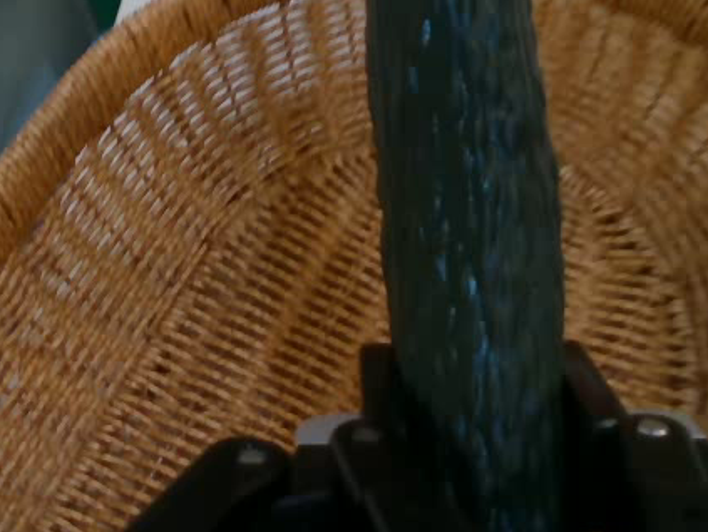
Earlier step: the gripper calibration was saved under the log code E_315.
Question: Which is closer to where the photo was taken from, the point at (486,29) or the point at (365,156)? Reply in plain English.
Answer: Going with the point at (486,29).

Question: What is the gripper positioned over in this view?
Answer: It is over the inside of a large round basket.

Question: The point at (27,169) or the cucumber seen at (467,193): which one is nearer the camera? Reply in plain English.
Answer: The cucumber seen at (467,193) is closer to the camera.

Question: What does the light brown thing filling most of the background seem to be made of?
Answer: Woven wicker or rattan

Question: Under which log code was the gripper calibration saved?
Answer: The gripper calibration was saved under the log code E_315.

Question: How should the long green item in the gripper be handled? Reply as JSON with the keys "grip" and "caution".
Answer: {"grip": "firm but gentle, around the middle", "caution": "avoid squeezing hard enough to bruise the skin, and lower it rather than dropping it"}

